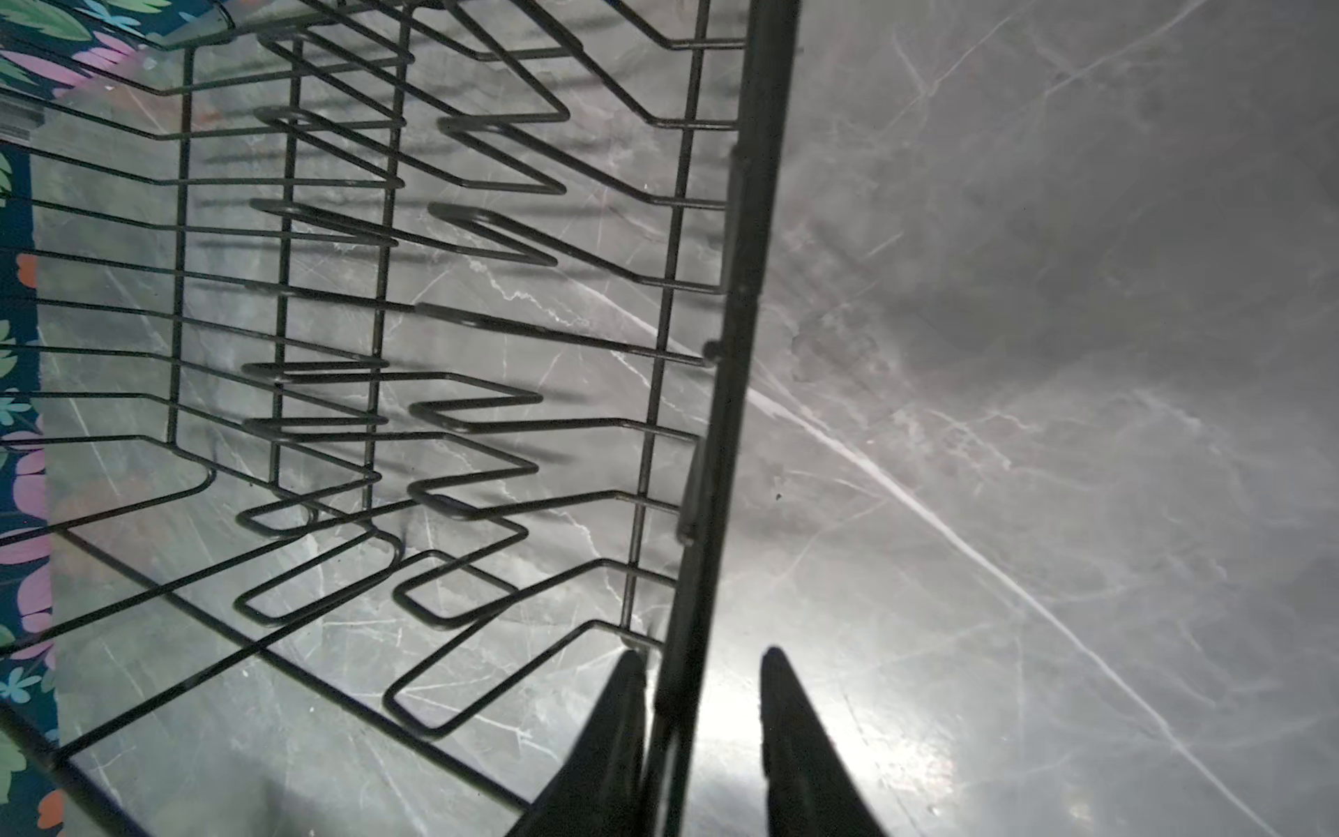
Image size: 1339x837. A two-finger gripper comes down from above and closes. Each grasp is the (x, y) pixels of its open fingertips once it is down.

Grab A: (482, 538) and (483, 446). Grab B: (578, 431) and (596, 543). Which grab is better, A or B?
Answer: A

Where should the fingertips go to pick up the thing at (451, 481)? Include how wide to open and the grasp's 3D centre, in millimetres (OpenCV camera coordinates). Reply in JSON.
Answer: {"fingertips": [[491, 446], [501, 540]], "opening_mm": 41, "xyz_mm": [-91, 38, 219]}

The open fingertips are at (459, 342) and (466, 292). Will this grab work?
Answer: Yes

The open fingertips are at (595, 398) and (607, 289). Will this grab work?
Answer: No

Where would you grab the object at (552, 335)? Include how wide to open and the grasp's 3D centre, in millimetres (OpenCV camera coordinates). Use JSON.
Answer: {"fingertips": [[457, 347], [464, 286]], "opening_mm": 28, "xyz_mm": [-111, -41, 225]}

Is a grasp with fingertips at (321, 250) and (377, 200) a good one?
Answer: No

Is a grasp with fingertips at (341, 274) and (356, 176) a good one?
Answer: Yes

